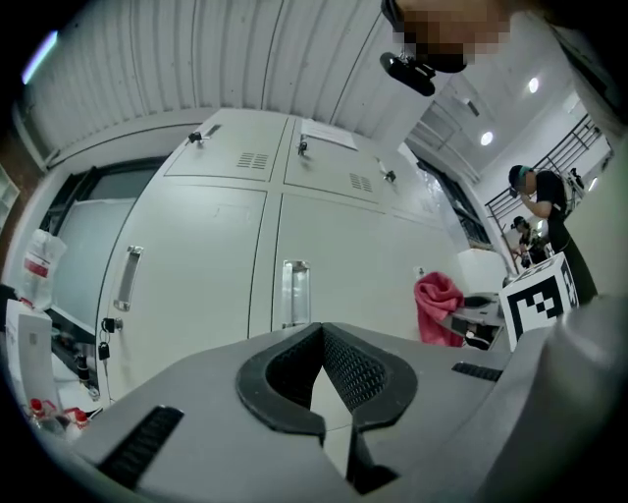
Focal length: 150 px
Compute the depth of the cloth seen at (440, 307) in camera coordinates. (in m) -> 0.156 meters
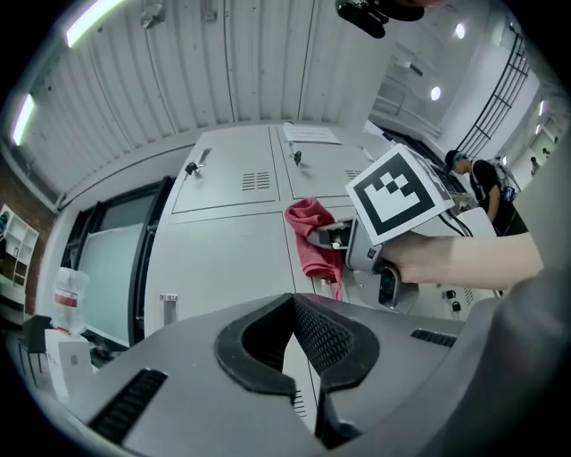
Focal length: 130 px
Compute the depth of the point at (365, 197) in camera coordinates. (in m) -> 0.109 meters
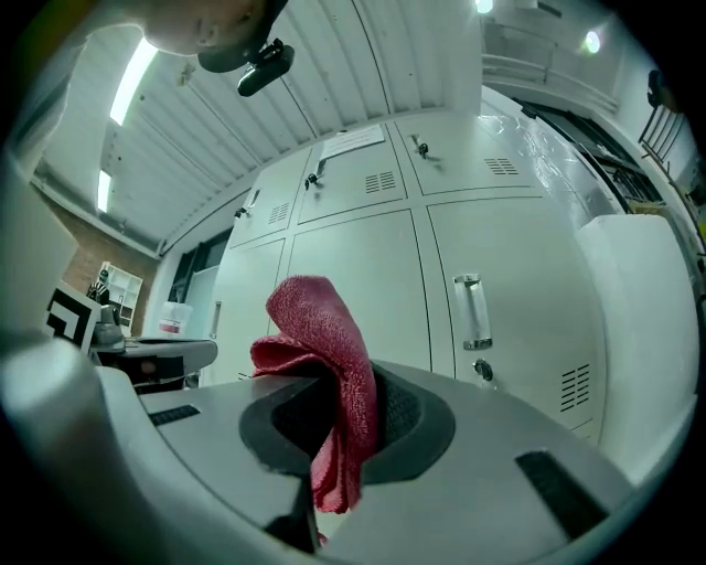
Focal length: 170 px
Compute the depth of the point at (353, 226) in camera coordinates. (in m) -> 0.325 meters
